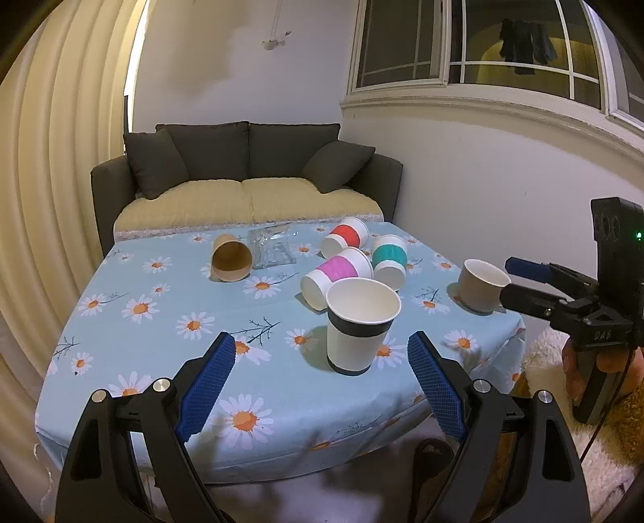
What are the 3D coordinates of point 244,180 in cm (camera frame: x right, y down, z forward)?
(-43.0, -48.7, 125.3)

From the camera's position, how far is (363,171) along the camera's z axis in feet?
3.749

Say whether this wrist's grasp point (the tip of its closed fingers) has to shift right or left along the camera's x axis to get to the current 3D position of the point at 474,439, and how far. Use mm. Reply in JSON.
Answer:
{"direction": "right", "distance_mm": 43}

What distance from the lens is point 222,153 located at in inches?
44.99

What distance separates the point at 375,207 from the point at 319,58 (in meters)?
1.118

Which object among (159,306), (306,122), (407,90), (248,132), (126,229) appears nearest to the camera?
(159,306)

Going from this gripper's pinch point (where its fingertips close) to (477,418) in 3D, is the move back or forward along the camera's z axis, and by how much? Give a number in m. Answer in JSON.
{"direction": "back", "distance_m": 0.075}

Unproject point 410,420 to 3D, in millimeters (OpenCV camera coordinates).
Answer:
(130, 226, 305)

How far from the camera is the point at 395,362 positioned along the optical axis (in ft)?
0.914

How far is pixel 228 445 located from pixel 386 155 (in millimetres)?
1274

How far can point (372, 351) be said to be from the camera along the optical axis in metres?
0.240

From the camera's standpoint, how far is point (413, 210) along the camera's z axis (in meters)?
1.031

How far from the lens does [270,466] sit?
0.209 metres

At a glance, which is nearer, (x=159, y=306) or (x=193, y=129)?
(x=159, y=306)

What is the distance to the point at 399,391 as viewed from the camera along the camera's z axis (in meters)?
0.246

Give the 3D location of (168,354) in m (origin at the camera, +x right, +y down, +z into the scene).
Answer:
(-0.184, 0.101, 0.240)

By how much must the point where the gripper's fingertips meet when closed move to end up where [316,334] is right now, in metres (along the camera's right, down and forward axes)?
(-0.009, 0.048, 0.181)

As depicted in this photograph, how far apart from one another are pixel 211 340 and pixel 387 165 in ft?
3.396

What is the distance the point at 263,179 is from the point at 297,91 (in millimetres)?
653

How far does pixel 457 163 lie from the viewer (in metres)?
0.765

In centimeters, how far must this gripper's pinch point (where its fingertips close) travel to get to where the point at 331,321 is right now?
9.8

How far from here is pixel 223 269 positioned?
0.401 m

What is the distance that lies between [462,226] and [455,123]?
15.77 inches

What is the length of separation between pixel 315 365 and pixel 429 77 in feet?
3.799

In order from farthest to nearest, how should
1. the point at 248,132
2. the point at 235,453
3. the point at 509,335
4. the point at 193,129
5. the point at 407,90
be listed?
the point at 248,132 > the point at 193,129 > the point at 407,90 > the point at 509,335 > the point at 235,453

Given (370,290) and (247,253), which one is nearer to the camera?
(370,290)

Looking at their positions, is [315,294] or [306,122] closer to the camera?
[315,294]
